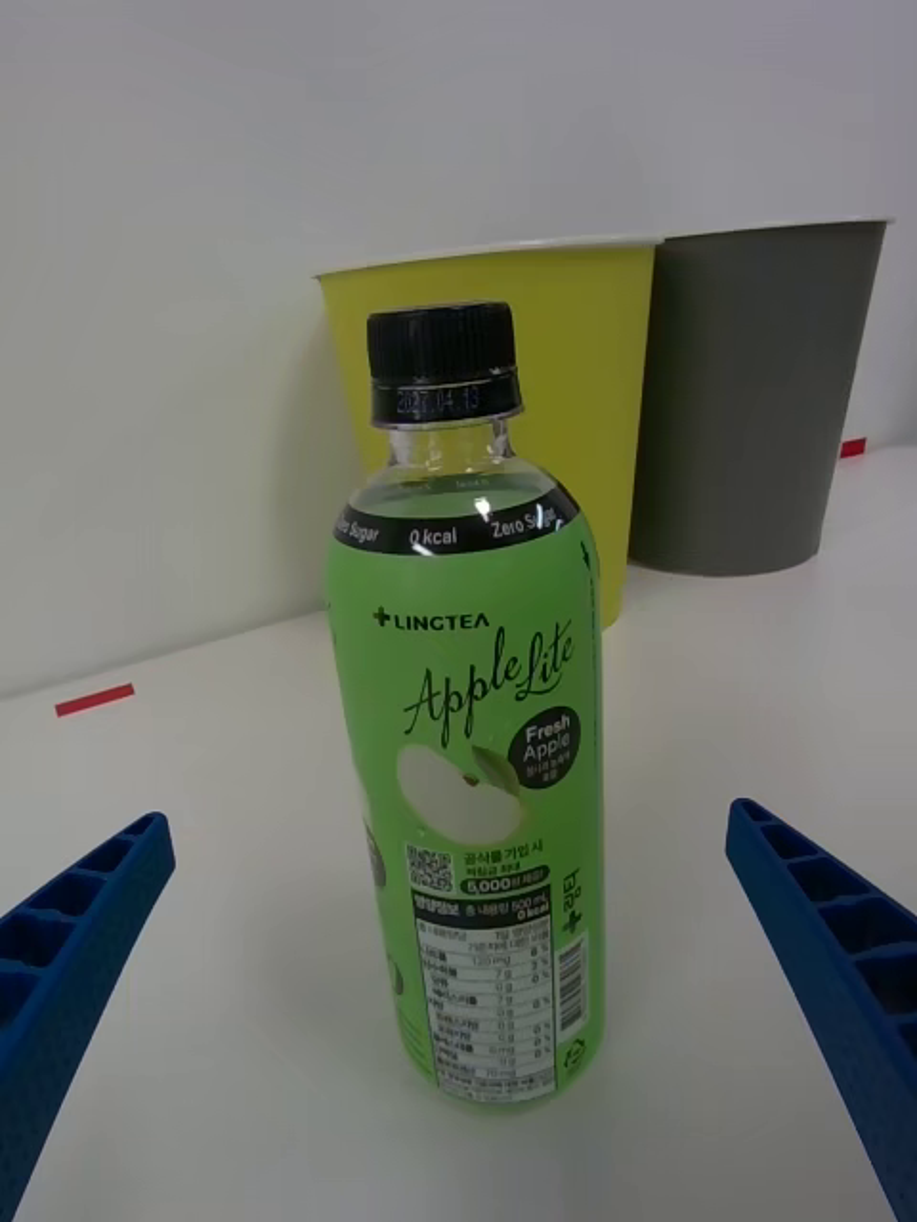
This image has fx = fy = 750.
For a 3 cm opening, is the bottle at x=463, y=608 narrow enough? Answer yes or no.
no

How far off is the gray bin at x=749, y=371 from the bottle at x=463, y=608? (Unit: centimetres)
41.6

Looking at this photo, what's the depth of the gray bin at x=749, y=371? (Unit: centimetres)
48.2

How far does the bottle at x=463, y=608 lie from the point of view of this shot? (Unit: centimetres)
14.5

